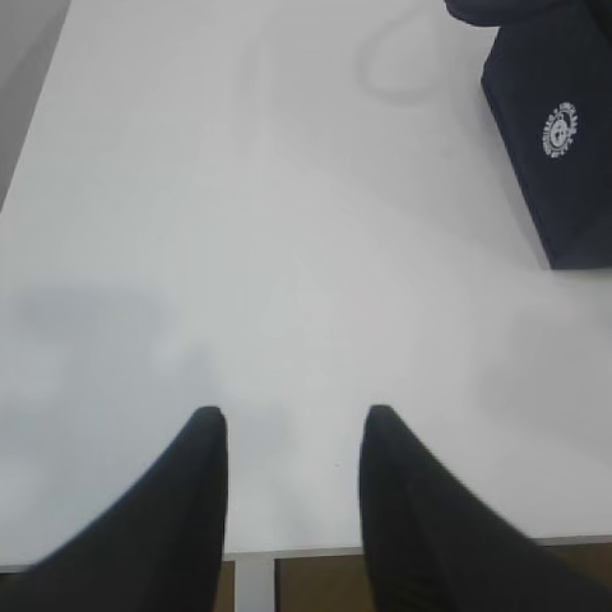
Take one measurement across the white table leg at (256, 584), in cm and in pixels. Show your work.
Real size ≈ 2.1 cm
Opposite edges: (235, 584), (274, 584)
Apparent size = 274 − 235 = 39 px
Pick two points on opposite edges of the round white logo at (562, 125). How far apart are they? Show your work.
Real size ≈ 3.6 cm
Opposite edges: (549, 156), (571, 105)
Apparent size = √((571 − 549)² + (156 − 105)²) = 56 px
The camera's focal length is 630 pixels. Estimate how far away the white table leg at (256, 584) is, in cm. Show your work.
Distance = focal length × real size ÷ apparent size = 630 × 2.1 ÷ 39 = 33.9 cm
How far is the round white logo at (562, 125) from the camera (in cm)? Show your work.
Distance = focal length × real size ÷ apparent size = 630 × 3.6 ÷ 56 = 40.5 cm
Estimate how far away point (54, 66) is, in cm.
62.9
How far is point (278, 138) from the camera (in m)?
0.532
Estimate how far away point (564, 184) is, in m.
0.406
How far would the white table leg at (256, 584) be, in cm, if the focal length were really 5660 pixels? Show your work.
Distance = focal length × real size ÷ apparent size = 5660 × 2.1 ÷ 39 = 304.8 cm
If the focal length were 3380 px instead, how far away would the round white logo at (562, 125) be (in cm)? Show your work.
Distance = focal length × real size ÷ apparent size = 3380 × 3.6 ÷ 56 = 217.3 cm
